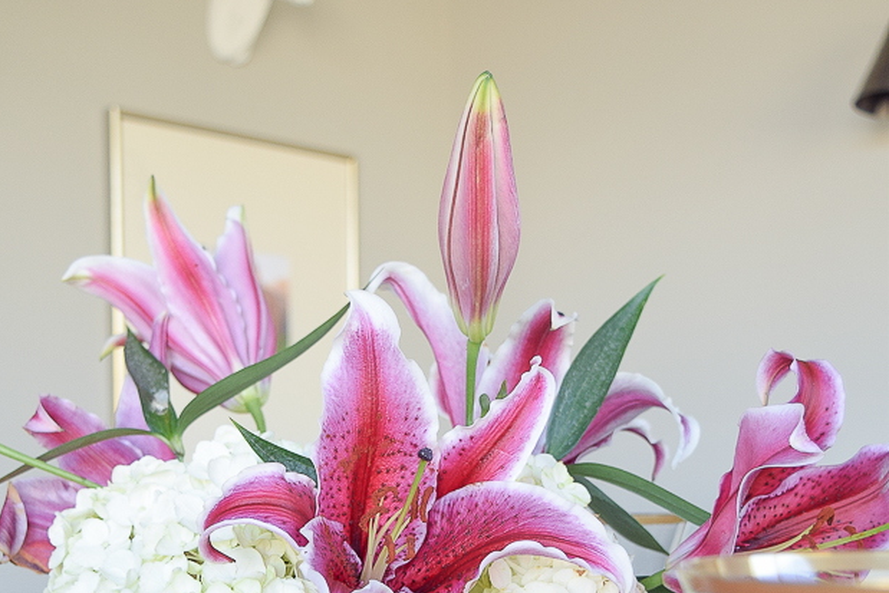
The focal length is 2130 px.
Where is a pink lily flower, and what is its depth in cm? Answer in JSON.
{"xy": [411, 490], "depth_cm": 83.0}
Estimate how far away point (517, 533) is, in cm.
82.6
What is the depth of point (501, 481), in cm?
82.6
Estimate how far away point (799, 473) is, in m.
0.872
